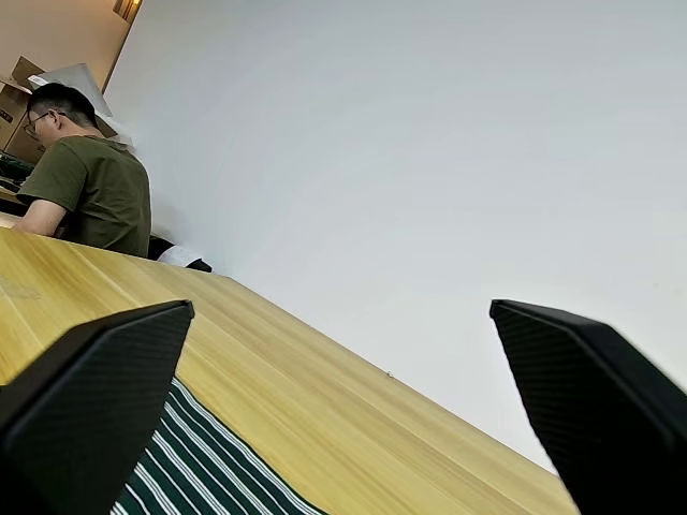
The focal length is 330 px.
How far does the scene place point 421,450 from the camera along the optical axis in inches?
20.74

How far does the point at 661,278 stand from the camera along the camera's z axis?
0.587m

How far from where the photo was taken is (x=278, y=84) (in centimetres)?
113.9

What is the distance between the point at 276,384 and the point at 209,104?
124.1 centimetres

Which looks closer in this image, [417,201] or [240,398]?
[240,398]

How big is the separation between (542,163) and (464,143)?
0.601 feet

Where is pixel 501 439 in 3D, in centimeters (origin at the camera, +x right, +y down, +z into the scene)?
(33.0, 34.1, 68.6)

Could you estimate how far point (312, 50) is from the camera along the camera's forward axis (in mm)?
1080

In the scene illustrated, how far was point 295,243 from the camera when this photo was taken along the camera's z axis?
1.023 m

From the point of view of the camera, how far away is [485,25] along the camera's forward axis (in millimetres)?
818

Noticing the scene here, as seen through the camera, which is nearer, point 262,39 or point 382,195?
point 382,195

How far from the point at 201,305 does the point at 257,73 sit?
93.0cm

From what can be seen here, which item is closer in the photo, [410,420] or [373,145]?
[410,420]

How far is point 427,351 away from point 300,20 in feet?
3.844

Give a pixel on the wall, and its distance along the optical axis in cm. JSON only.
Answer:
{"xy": [428, 161], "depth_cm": 83.6}

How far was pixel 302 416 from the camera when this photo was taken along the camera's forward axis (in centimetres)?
48.0

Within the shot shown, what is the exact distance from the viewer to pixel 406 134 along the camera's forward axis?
0.877 meters

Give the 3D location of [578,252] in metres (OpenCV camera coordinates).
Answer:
(0.471, -0.049, 0.659)
